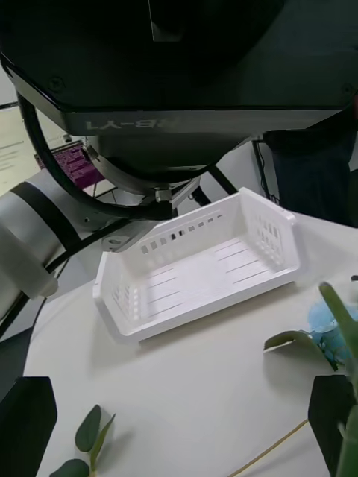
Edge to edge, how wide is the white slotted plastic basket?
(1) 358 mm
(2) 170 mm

1

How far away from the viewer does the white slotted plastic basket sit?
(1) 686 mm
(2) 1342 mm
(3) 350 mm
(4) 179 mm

1

